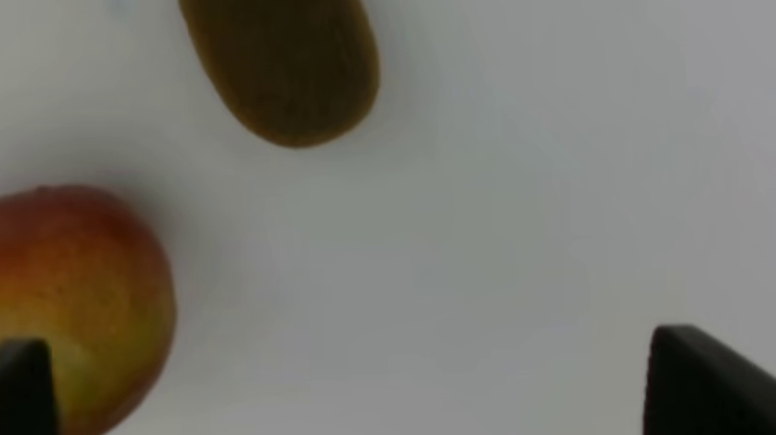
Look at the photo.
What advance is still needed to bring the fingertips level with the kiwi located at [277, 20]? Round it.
16 cm
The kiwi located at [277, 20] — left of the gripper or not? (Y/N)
Y
